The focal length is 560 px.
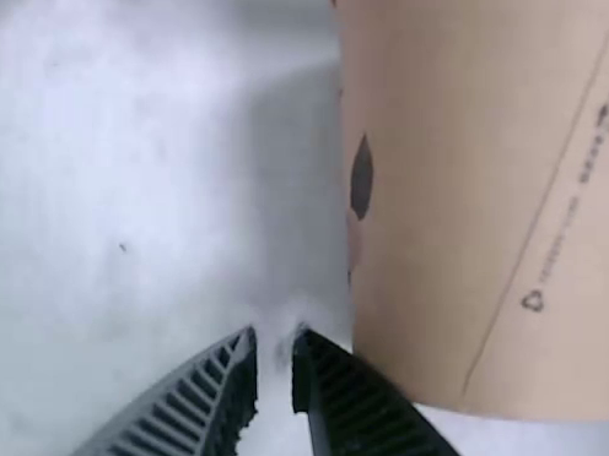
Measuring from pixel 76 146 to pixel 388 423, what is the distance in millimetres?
95

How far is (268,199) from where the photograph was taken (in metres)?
0.14

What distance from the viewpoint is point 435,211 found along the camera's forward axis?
0.10 meters

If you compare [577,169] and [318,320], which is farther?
[318,320]

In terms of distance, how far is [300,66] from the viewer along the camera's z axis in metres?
0.14

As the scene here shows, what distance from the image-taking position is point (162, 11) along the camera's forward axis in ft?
0.45

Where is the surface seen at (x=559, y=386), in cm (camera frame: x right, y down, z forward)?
(4.1, 2.6, 9.3)

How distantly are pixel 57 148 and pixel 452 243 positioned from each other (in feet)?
0.31

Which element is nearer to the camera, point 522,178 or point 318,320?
point 522,178

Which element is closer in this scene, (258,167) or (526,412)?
(526,412)

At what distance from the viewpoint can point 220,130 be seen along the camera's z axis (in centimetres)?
13.7

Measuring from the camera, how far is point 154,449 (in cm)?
9.0

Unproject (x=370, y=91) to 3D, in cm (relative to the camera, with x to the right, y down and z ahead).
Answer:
(1.2, -2.5, 10.4)

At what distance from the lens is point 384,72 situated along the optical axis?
0.10m

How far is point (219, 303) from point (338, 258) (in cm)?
3.1

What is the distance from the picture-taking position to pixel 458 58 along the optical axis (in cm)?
9.2

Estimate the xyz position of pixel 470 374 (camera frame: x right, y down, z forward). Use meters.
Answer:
(0.028, 0.025, 0.096)

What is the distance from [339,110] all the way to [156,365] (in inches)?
3.03

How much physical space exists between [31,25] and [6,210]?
4.6 cm

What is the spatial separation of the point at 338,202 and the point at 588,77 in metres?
0.07

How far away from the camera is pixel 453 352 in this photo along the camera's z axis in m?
0.10
